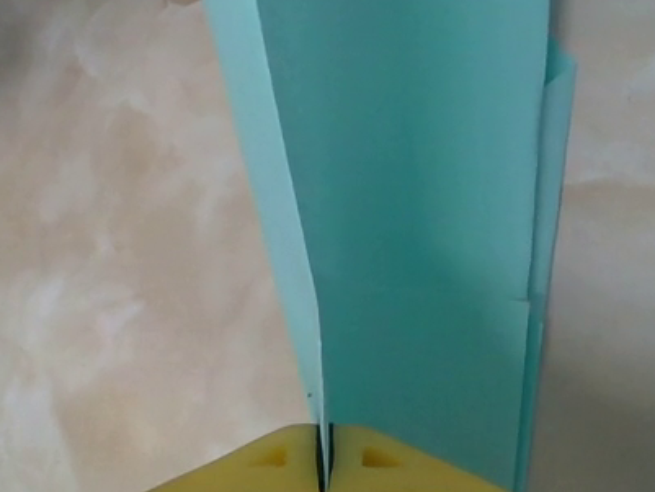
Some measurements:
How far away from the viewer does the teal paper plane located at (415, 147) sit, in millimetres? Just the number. 114
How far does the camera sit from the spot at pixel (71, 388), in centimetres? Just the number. 14.9
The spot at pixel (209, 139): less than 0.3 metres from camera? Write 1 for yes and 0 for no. 1
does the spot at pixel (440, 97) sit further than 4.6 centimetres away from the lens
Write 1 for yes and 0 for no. 1
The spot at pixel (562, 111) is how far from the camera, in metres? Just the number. 0.101
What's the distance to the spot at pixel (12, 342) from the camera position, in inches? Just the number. 6.5
